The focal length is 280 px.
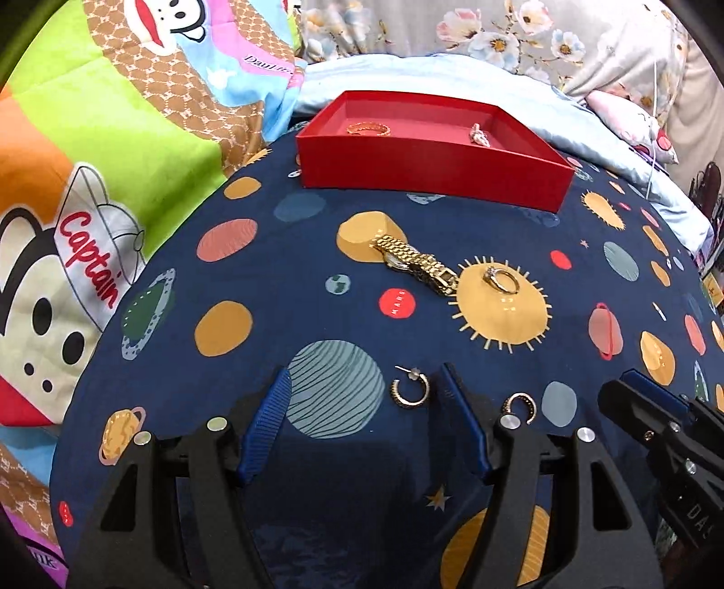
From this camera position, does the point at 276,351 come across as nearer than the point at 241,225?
Yes

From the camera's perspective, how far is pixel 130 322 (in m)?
0.14

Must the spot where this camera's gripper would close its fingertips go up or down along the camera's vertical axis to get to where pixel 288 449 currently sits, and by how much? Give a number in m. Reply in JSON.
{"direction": "down", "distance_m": 0.030}

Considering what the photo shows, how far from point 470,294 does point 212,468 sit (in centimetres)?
14.8

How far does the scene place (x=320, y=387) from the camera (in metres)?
0.12

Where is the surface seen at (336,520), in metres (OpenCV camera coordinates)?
(-0.010, 0.088, 0.082)

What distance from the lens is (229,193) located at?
0.23 m

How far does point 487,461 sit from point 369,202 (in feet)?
0.62

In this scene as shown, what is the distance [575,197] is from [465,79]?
659mm

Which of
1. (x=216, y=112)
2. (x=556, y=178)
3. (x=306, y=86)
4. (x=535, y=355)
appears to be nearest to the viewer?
(x=535, y=355)

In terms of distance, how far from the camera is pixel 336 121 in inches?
12.19

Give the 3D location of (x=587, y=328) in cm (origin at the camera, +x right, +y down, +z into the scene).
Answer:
(14.3, 2.2, 13.3)

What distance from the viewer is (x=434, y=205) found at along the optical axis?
20.5 centimetres

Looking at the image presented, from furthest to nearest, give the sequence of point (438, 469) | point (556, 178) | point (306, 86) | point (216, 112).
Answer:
point (306, 86) > point (216, 112) > point (556, 178) > point (438, 469)

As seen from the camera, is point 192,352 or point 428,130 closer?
point 192,352

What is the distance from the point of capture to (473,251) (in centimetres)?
17.5

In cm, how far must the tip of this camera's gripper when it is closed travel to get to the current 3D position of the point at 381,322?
2.5

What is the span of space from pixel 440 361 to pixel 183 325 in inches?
5.63

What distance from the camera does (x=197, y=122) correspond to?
0.24 metres

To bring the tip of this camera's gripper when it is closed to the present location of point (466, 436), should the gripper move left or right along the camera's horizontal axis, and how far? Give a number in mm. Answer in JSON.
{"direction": "right", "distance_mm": 33}

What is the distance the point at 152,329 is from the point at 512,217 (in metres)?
0.27

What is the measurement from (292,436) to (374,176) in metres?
0.19

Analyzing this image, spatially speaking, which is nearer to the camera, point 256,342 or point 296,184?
point 256,342

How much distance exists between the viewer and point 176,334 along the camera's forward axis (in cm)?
13.4

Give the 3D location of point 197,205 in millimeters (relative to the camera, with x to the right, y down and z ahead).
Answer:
(-159, -85, 225)

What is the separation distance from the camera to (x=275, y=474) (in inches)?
3.67

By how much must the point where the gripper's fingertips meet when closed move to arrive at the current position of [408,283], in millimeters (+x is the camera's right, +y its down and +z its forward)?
(26, -41, 27)
